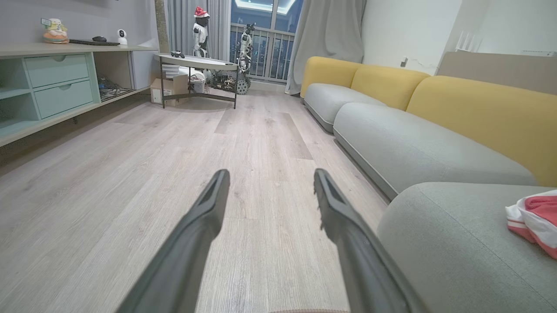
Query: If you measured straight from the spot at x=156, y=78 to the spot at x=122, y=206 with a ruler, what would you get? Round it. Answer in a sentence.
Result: I'd say 159 cm.
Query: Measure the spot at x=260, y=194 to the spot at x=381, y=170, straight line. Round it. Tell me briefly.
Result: Straight line: 65 cm.
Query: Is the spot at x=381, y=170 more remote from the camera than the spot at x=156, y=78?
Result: No
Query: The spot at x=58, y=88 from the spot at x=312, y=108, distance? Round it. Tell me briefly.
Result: Approximately 205 cm.
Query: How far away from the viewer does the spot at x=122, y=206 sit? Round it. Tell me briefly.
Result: 82 cm.
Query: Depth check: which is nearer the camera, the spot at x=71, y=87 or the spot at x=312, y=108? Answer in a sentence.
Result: It looks like the spot at x=71, y=87 is nearer.
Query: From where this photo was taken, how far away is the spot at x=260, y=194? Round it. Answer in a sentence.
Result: It's about 101 cm away.
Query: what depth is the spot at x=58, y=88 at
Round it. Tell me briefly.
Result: 105 cm.
